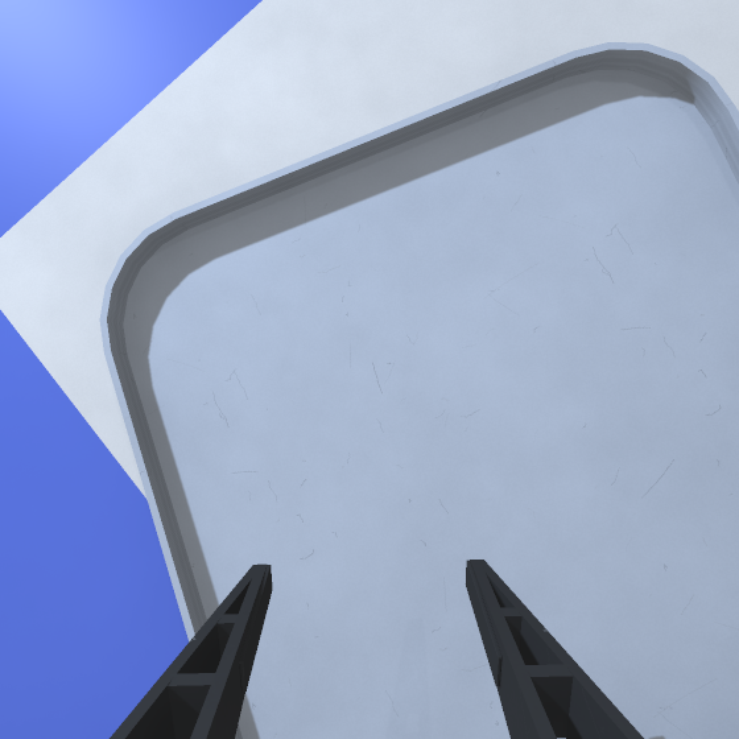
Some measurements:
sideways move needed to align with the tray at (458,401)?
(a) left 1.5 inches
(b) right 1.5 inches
(b) right 1.5 inches
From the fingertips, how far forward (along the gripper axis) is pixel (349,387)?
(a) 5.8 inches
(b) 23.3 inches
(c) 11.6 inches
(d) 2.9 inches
(d) 2.9 inches
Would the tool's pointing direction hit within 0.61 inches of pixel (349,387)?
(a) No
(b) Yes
(a) No
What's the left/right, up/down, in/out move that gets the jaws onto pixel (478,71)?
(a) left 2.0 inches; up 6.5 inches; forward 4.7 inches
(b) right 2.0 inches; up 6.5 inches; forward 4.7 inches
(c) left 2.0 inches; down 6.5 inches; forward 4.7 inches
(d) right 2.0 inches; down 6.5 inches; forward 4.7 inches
(b) right 2.0 inches; up 6.5 inches; forward 4.7 inches
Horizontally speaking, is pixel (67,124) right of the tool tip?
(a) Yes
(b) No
(b) No
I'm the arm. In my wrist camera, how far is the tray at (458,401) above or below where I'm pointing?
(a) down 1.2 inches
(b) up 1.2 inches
(b) up 1.2 inches
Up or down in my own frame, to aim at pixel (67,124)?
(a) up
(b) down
(a) up
